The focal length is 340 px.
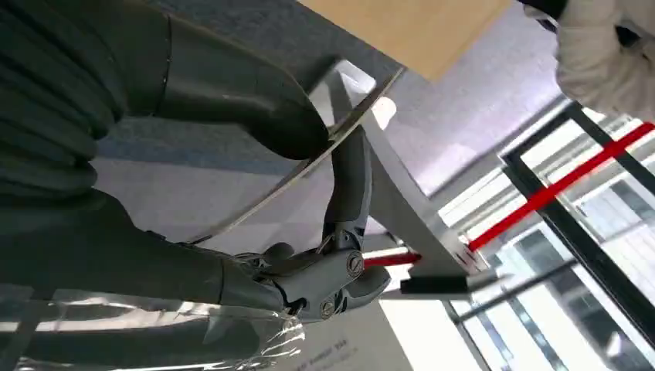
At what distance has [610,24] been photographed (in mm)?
648

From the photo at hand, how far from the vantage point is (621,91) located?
701 millimetres

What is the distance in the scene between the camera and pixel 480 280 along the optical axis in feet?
3.268

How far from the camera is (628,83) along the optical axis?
69.1cm

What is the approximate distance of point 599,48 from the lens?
2.193 feet

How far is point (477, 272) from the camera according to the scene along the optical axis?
41.12 inches
